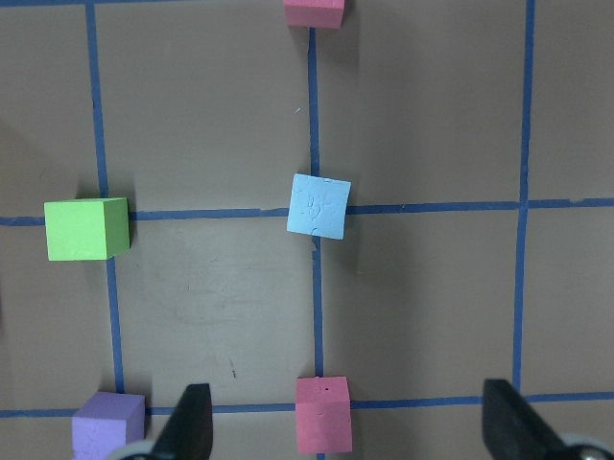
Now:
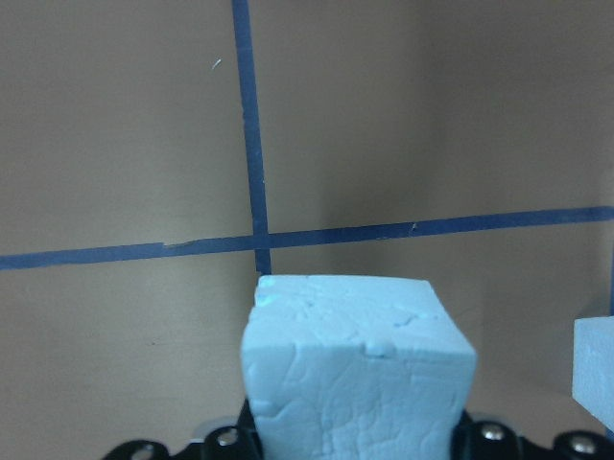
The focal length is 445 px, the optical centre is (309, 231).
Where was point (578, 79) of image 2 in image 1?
[498, 129]
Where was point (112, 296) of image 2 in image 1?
[228, 238]
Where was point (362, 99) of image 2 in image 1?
[377, 134]
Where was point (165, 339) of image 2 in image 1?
[256, 265]
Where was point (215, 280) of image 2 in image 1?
[287, 232]
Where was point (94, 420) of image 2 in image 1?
[210, 312]
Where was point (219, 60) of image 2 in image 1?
[299, 108]
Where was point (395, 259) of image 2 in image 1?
[391, 225]
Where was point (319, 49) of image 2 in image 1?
[355, 105]
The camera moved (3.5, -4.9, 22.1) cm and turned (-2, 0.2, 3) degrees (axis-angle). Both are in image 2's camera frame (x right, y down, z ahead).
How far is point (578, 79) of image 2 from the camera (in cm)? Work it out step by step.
In image 1: (498, 129)
Lens distortion: small
Without the rotation = (498, 129) rotated by (2, -0.2, -3) degrees = (492, 103)
Shift in x = 492 - 578 = -86 px
Pixels from centre = 492 - 309 = 183 px
Depth = (focal length * move right - pixels from centre * move ahead) / shift = (445 * 3.5 - 183 * 22.1) / (-86) = (1557.5 - 4044.3) / (-86) = -2486.8 / (-86) = 28.9 cm
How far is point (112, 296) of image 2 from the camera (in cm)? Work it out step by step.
In image 1: (228, 238)
Lens distortion: small
Without the rotation = (228, 238) rotated by (2, -0.2, -3) degrees = (226, 227)
Shift in x = 226 - 112 = 114 px
Pixels from centre = 226 - 309 = -83 px
Depth = (focal length * move right - pixels from centre * move ahead) / shift = (445 * 3.5 - (-83) * 22.1) / 114 = (1557.5 - (-1834.3)) / 114 = 3391.8 / 114 = 29.8 cm
